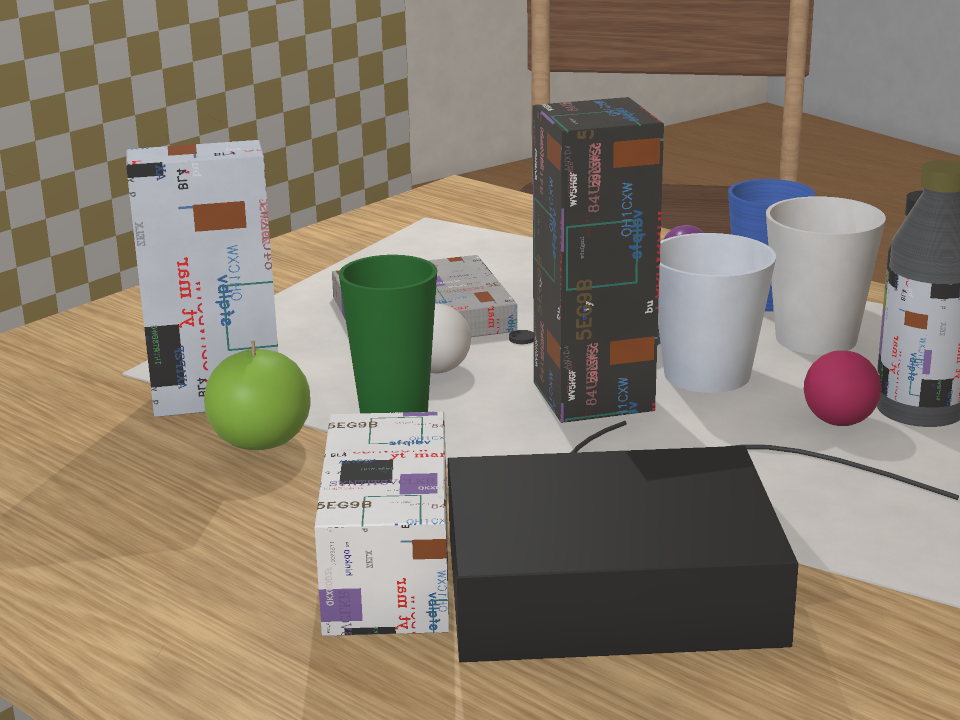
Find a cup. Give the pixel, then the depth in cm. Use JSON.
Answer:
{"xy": [822, 270], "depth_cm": 118.3}

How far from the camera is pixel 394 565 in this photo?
0.868 m

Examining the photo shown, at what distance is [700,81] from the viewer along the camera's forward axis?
448.2cm

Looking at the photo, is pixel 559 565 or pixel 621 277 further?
pixel 621 277

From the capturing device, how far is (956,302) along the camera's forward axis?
3.508ft

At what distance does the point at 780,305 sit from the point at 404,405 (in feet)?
1.033

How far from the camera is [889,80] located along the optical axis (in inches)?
168.47

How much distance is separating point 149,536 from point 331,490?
159 millimetres

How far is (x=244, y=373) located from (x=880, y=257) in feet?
8.652

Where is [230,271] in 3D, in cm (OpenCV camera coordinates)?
(-17.3, -6.1, 110.8)

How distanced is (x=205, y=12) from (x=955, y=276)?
0.736 meters

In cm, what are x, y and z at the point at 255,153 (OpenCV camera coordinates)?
(-15.2, -14.0, 108.3)

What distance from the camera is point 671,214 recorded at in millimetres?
2353

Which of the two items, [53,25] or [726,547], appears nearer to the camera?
[726,547]

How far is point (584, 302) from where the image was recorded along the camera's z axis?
42.82 inches

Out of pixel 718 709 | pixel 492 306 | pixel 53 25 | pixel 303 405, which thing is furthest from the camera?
pixel 53 25

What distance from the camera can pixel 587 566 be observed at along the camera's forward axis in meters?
0.843

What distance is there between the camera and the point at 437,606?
2.886 feet
